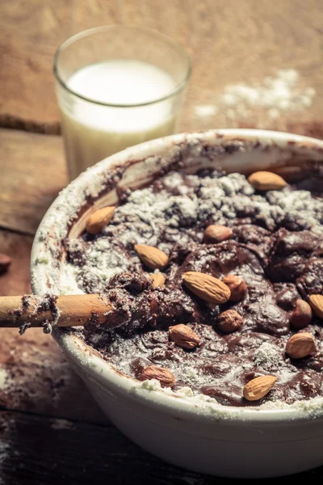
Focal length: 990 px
[request] Which would the camera see as farther away: the glass of milk or the whole almond at pixel (207, 287)?
[reply] glass of milk
[request] Range to point (7, 348)? Measure in meters.
[reply] 0.484
[request] Distance of point (275, 411) relative to the whole almond at pixel (207, 287)? Measure in meters.
[reply] 0.069
[request] Find the depth of the glass rim at pixel (128, 27). Measure in meters.
[reply] 0.564
